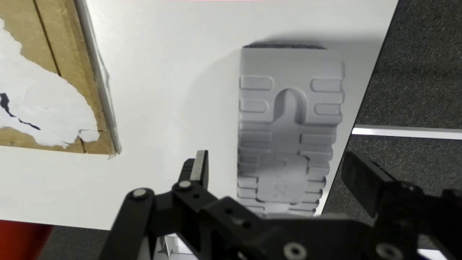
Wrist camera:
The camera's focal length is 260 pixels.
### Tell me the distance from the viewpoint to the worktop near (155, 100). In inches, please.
7.8 inches.

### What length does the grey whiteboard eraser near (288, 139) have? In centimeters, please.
10.7 centimeters.

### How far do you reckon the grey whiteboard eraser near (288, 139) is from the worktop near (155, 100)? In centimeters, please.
10.9 centimeters.

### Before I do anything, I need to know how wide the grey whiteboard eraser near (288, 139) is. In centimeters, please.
5.2 centimeters.

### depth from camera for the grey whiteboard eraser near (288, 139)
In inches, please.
5.6 inches.

